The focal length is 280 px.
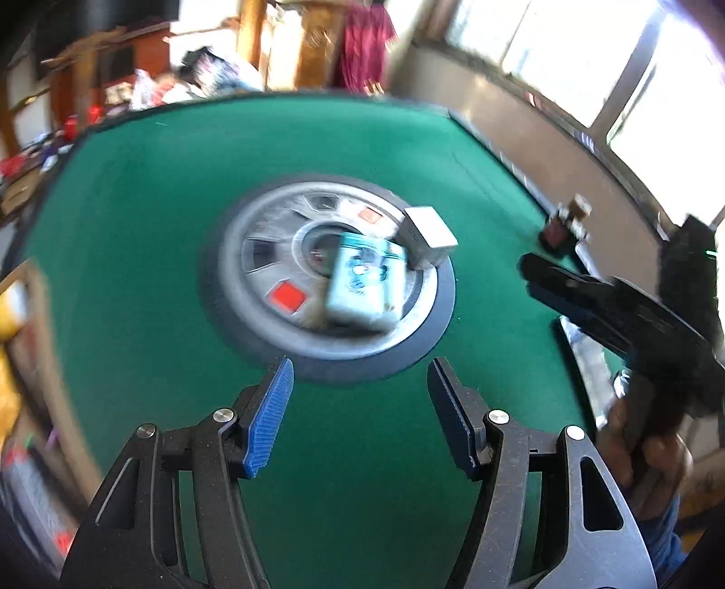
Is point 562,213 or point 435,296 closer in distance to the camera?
point 435,296

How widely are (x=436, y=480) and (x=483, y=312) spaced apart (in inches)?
6.11

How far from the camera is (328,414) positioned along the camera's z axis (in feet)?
0.554

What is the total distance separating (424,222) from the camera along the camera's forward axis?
0.236 meters

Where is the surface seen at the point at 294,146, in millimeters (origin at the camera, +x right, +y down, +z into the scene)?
(-83, -195, 319)

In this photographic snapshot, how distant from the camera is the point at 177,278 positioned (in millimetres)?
191

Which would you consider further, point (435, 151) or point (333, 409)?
point (435, 151)

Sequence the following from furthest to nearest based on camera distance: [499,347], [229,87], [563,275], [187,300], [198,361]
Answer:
[229,87] > [499,347] > [187,300] > [198,361] > [563,275]

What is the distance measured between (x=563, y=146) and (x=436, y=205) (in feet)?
3.908

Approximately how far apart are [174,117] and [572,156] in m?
1.448

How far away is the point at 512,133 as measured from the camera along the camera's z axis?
1119 millimetres

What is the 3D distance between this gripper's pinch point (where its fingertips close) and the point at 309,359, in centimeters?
6.5

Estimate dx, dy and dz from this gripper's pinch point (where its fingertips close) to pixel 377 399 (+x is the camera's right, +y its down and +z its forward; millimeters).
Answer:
(13, 35, 50)

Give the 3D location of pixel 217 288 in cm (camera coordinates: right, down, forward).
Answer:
(-10.8, -0.6, 19.5)

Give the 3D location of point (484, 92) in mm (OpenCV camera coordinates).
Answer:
(701, -1136, 1129)

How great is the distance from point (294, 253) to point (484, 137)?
547 mm

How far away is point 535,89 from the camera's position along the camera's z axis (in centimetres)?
88.4

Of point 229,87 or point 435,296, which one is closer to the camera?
point 435,296

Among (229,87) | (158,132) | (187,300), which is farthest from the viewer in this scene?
(229,87)

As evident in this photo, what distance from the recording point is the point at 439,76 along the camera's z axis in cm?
130.7

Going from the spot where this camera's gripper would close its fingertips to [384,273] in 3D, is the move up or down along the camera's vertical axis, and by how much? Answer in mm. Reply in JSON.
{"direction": "up", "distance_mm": 52}

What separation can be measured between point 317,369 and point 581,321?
8.13 inches

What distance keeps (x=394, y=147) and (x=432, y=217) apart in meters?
0.199

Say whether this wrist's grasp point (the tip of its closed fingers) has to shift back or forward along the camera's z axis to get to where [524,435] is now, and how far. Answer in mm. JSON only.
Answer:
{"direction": "back", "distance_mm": 68}

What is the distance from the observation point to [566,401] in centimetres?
21.2

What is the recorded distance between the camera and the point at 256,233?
23.0 cm

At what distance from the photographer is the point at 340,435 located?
163mm
